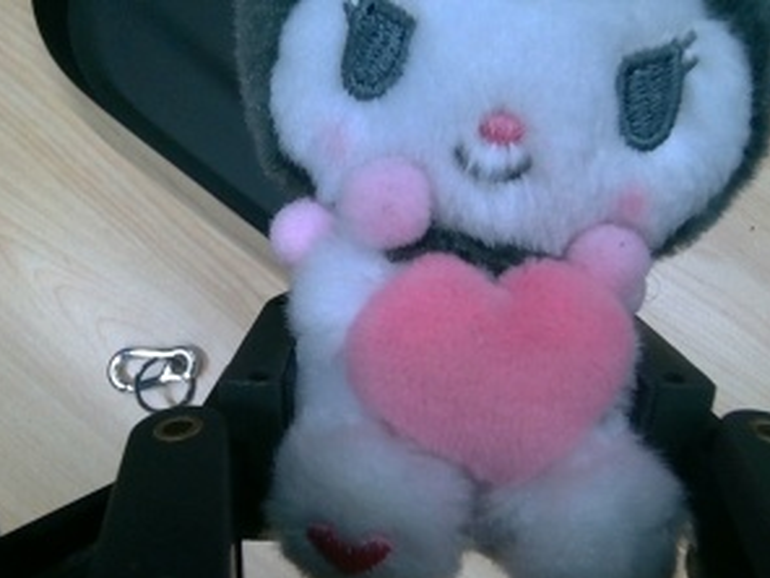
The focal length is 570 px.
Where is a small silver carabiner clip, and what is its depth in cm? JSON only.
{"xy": [178, 357], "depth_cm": 29.7}
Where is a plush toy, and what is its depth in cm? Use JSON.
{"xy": [516, 141], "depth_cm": 7.2}
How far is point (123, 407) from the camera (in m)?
0.30
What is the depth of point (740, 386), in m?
0.29
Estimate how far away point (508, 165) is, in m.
0.07
